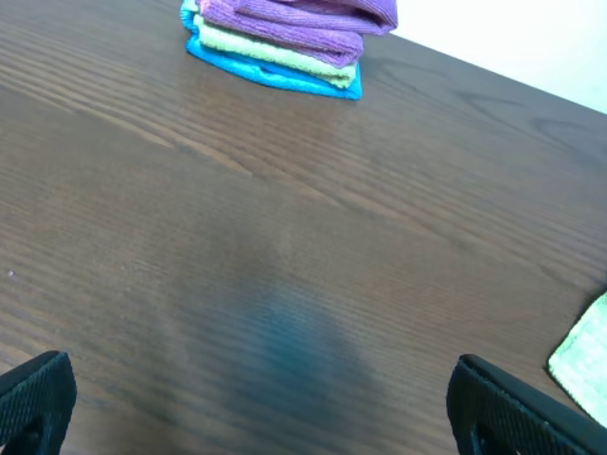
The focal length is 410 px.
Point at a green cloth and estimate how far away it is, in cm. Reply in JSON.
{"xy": [219, 38], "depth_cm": 35.7}
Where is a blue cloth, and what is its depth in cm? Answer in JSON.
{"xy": [267, 73], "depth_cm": 37.9}
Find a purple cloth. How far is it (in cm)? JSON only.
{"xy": [318, 27], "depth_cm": 35.2}
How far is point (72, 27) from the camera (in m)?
0.370
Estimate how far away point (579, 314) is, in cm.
30.2
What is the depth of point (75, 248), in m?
0.234
